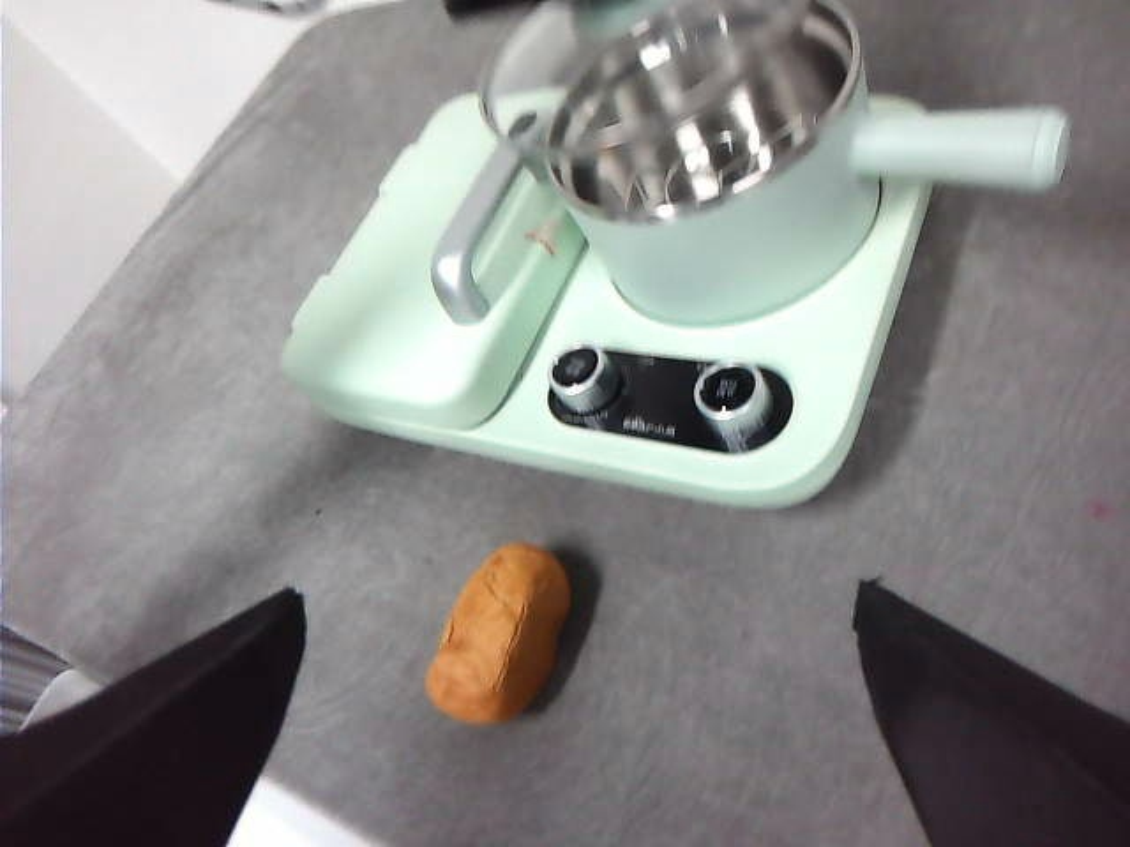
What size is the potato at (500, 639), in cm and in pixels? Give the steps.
Physical size ≈ 8.9 cm
Edges: (470, 722), (535, 547)
Apparent size = √((535 − 470)² + (722 − 547)²) = 187 px
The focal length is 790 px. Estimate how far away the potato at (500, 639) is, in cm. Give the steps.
Distance = focal length × physical size ÷ apparent size = 790 × 8.9 ÷ 187 = 37.6 cm
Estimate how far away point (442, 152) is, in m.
0.55
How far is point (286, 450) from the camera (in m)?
0.59
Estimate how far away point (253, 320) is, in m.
0.71
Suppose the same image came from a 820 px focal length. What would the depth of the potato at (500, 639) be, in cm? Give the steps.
Distance = focal length × physical size ÷ apparent size = 820 × 8.9 ÷ 187 = 39.0 cm
